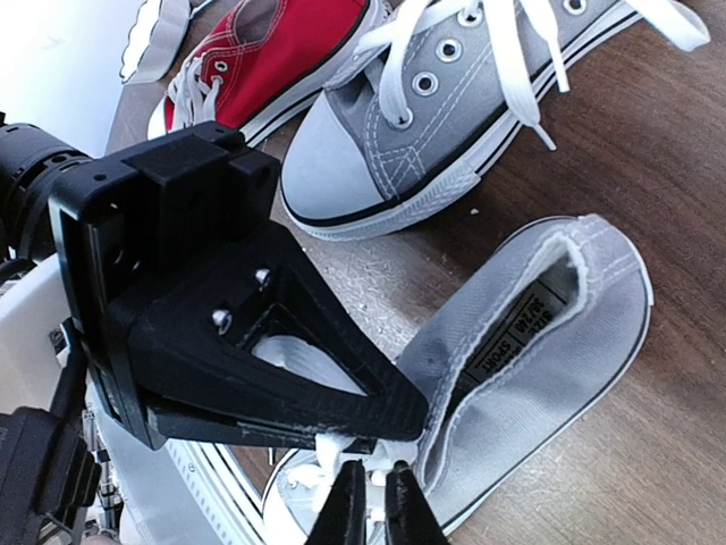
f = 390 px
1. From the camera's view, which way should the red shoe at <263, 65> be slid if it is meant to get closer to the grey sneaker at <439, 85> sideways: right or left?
Right.
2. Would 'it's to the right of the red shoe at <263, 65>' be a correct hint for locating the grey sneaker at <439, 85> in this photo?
Yes.
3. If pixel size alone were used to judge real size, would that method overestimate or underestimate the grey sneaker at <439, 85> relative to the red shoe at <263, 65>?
Overestimate.
